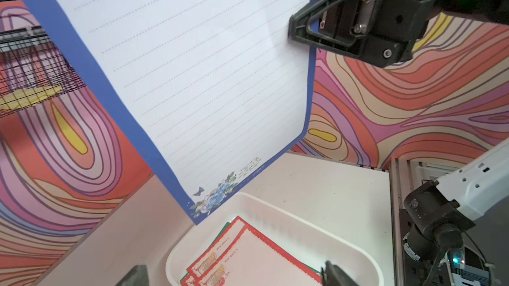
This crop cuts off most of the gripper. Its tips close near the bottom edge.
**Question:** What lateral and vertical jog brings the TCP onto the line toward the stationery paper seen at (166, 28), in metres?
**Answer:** left 0.039 m; up 0.089 m

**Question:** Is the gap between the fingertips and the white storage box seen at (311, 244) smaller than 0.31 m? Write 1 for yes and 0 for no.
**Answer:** 0

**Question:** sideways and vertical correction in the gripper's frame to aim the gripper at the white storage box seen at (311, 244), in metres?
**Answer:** right 0.166 m; down 0.293 m

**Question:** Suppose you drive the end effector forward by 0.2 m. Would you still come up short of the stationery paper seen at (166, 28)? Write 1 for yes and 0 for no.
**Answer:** 0

